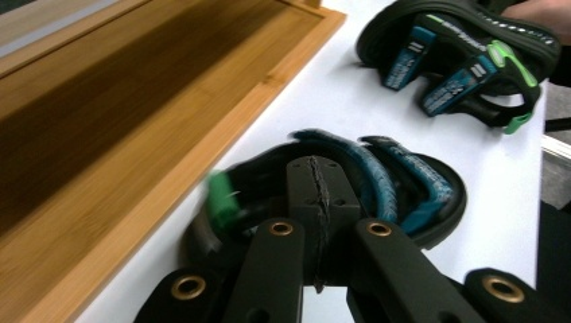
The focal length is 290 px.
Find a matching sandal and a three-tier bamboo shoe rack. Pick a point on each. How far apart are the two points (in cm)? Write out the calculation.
Matching sandal: pixel (463, 61), depth ~ 25.2 cm
Three-tier bamboo shoe rack: pixel (136, 101), depth ~ 26.3 cm
Offset across the image ~ 29.1 cm
Depth offset = 26.3 - 25.2 = 1.1 cm
Straight-line distance = sqrt(offset across the image**2 + depth offset**2) = sqrt(29.1**2 + 1.1**2) = 29.1 cm
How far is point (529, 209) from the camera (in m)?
0.242
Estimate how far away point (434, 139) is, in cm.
27.6
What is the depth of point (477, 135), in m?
0.284
